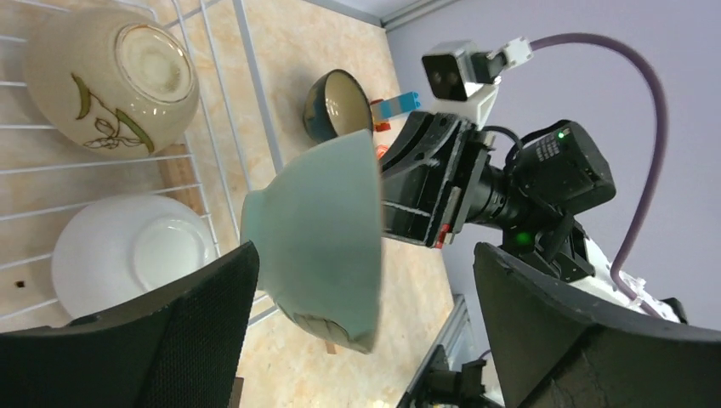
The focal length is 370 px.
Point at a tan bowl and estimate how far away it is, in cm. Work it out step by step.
Location: (111, 78)
Endpoints: (64, 134), (159, 26)
Apparent size = √((159 - 64)² + (134 - 26)²) = 144 px
Physical size ≈ 10.4 cm
Distance = focal length × physical size / apparent size = 370 × 10.4 / 144 = 26.7 cm
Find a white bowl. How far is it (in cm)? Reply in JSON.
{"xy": [133, 244], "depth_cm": 24.7}
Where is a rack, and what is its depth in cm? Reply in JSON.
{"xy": [43, 163], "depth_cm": 27.4}
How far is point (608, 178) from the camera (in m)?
0.295
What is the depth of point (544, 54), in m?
0.766
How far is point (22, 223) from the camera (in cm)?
25.9
